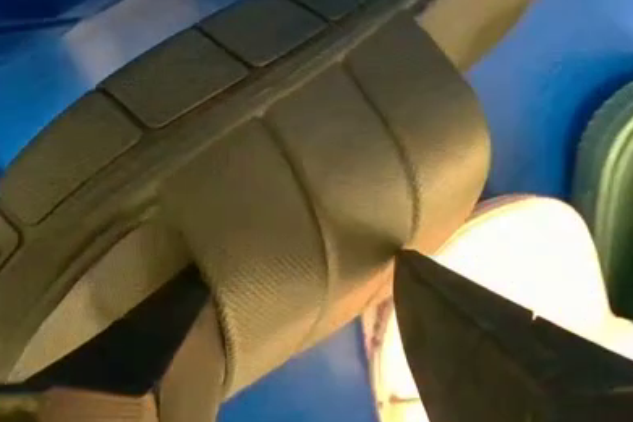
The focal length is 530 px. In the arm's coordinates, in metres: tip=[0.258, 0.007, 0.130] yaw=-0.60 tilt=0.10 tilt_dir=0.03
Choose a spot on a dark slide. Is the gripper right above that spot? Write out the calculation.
Dark slide: at (246, 167)
Spot straight below the gripper: (325, 271)
Gap right in the picture ~ -0.016 m
Gap up in the picture ~ 0.024 m
Picture right, in the arm's axes = (cos(yaw), sin(yaw)) = (cos(-0.60), sin(-0.60)) = (0.825, -0.565)
Picture up, in the arm's axes = (-sin(yaw), cos(yaw)) = (0.565, 0.825)
Move = gap right * picture right + gap up * picture up = -0.016 * (0.825, -0.565) + 0.024 * (0.565, 0.825) = (0.000, 0.029) m
Target = tip + move = (0.258, 0.007) + (0.000, 0.029) = (0.258, 0.036) m
Length of the move = sqrt(0.000**2 + 0.029**2) = 0.029 m
Lined up (within 0.02 m)? 0.029 >= 0.02, so no
